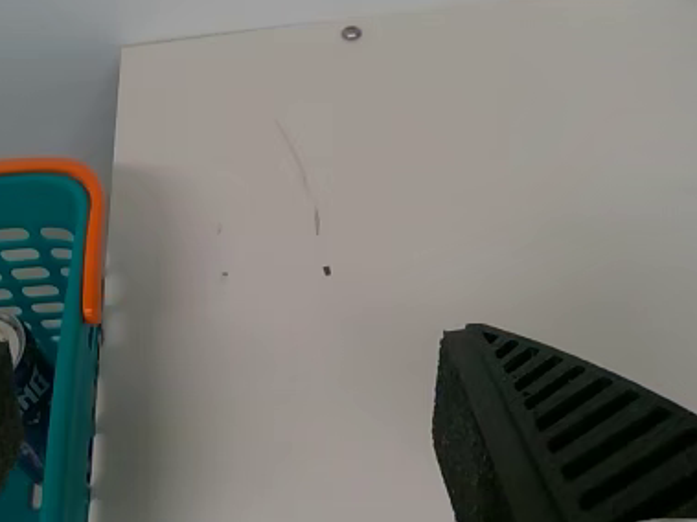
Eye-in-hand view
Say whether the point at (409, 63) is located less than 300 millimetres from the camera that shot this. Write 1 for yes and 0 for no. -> 0
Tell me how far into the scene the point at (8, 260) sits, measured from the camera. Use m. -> 0.451
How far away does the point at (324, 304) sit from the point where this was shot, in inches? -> 15.5
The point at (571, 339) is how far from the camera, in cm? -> 38.1
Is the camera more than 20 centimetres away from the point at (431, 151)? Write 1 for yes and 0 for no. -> 1
